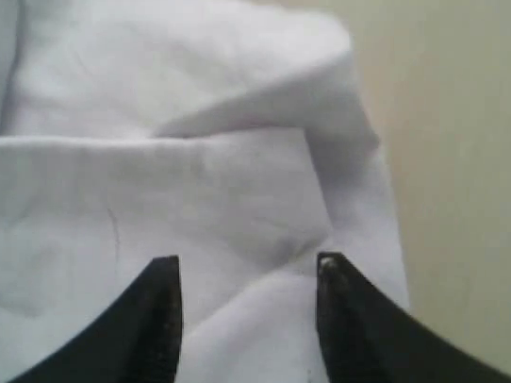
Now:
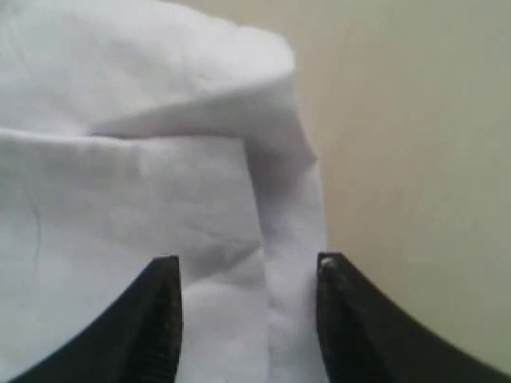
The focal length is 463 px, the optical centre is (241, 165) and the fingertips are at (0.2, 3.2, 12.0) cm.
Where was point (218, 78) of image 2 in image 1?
[273, 68]
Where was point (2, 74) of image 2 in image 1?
[70, 87]
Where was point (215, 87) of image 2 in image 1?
[271, 77]
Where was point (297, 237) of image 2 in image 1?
[366, 223]
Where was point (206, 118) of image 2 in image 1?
[265, 109]
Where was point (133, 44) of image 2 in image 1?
[186, 43]
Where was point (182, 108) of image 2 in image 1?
[241, 101]
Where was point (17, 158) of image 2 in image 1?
[90, 165]
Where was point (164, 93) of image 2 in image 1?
[222, 89]
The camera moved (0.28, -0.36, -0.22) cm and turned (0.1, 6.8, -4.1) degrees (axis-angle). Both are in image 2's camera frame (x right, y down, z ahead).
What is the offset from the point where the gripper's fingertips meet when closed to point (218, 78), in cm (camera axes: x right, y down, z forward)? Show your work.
In image 1: (273, 68)
Lens distortion: small
With the camera's turn undone = (273, 68) rotated by (-0.1, -6.8, 4.1) degrees = (225, 70)
Shift in y = 70 - 78 = -8 px, too small to triangulate
Estimated depth ≈ 11.3 cm
Right of the camera = (x - centre x) × depth / focal length = (218 - 241) × 11.3 / 463 = -0.6 cm
Down from the camera = (y - centre y) × depth / focal length = (78 - 165) × 11.3 / 463 = -2.1 cm
From the fingertips = (right, down, depth) - fingertips = (-0.6, -2.1, 11.3) - (0.2, 3.2, 12.0) = (-0.8, -5.3, -0.7) cm
Would closing now pinch that exact spot? no
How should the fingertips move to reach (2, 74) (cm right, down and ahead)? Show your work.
In image 1: (70, 87)
Lens distortion: small
With the camera's turn undone = (70, 87) rotated by (-0.1, -6.8, 4.1) degrees = (11, 69)
Shift in x = 11 - 2 = 9 px, too small to triangulate
Estimated depth ≈ 12.9 cm
Right of the camera = (x - centre x) × depth / focal length = (2 - 241) × 12.9 / 463 = -6.7 cm
Down from the camera = (y - centre y) × depth / focal length = (74 - 165) × 12.9 / 463 = -2.5 cm
From the fingertips = (right, down, depth) - fingertips = (-6.7, -2.5, 12.9) - (0.2, 3.2, 12.0) = (-6.9, -5.7, 0.9) cm
Would closing now pinch that exact spot? no
